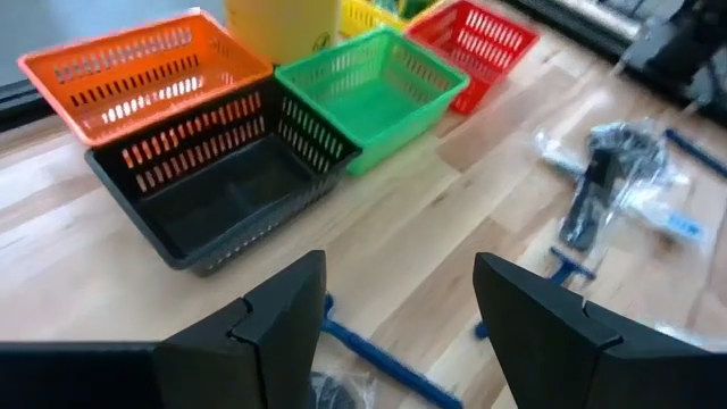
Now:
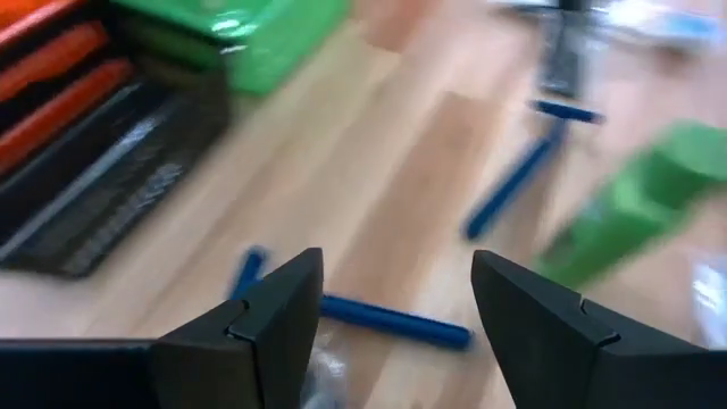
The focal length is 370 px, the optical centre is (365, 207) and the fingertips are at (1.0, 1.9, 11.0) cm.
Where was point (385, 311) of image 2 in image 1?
[405, 368]
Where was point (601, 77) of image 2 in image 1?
[605, 242]
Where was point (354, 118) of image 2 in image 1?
[416, 216]
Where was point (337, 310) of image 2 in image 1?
[372, 356]
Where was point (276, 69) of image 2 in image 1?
[370, 161]
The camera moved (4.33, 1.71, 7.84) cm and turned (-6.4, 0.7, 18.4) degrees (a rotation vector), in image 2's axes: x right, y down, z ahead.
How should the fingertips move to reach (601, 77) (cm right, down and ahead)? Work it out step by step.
Match in image 1: (605, 242)
Lens distortion: small
With the camera's turn undone = (605, 242) rotated by (6.4, -0.7, -18.4) degrees = (593, 124)
Shift in y = 124 - 77 = 47 px
Pixels from centre = 124 - 207 = -83 px
Depth = (focal length * move down - pixels from centre * move ahead) / shift = (370 * 1.71 - (-83) * 7.84) / 47 = (632.7 - (-650.72)) / 47 = 1283.42 / 47 = 27.3 cm
Right of the camera: about 17.7 cm
Down from the camera: about -9.7 cm
Offset = (right, down, depth) - fingertips = (17.7, -9.7, 27.3) - (1.0, 1.9, 11.0) = (16.7, -11.6, 16.3) cm
Between the fingers? no
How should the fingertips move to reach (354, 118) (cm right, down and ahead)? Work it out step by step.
Match in image 1: (416, 216)
Lens distortion: small
With the camera's turn undone = (416, 216) rotated by (6.4, -0.7, -18.4) degrees = (405, 159)
Shift in x = 405 - 354 = 51 px
Pixels from centre = 405 - 365 = 40 px
Depth = (focal length * move right - pixels from centre * move ahead) / shift = (370 * 4.33 - 40 * 7.84) / 51 = (1602.1 - 313.6) / 51 = 1288.5 / 51 = 25.3 cm
Right of the camera = (x - centre x) * depth / focal length = (354 - 365) * 25.3 / 370 = -0.8 cm
Down from the camera = (y - centre y) * depth / focal length = (118 - 207) * 25.3 / 370 = -6.1 cm
Offset = (right, down, depth) - fingertips = (-0.8, -6.1, 25.3) - (1.0, 1.9, 11.0) = (-1.8, -8.0, 14.3) cm
Between the fingers? no
